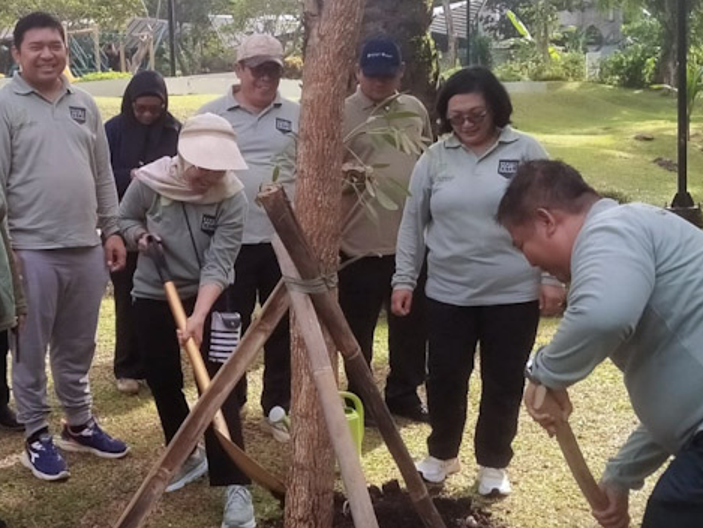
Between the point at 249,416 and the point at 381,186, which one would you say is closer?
the point at 381,186

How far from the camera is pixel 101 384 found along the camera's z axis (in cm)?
596

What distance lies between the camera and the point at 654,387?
8.28 ft

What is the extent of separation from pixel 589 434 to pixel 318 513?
2.65m

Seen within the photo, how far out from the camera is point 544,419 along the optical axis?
271 cm

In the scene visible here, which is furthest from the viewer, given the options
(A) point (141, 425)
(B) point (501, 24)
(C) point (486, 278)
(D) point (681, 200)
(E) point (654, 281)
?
(B) point (501, 24)

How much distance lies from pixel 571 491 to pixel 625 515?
4.91ft

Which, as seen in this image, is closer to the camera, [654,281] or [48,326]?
[654,281]

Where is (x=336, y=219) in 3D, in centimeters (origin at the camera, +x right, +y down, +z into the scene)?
(-4, -13, 284)

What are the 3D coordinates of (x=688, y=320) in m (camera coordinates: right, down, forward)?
(0.81, 0.14, 2.45)

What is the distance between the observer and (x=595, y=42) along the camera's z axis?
143 ft

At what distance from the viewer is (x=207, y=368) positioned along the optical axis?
4.12 m

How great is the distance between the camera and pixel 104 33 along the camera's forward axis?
3185 cm

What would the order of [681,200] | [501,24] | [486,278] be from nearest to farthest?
[486,278] < [681,200] < [501,24]

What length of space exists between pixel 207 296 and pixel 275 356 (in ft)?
4.55

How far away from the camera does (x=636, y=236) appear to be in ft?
8.00

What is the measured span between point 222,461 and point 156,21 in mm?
28622

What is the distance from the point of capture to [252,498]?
4.18 metres

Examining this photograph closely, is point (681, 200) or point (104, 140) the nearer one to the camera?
point (104, 140)

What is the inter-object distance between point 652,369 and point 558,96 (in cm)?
2398

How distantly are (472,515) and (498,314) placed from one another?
0.84 metres

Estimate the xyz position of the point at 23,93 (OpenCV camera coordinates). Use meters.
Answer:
(-1.44, -0.75, 4.23)

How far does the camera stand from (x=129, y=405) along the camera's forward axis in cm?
555
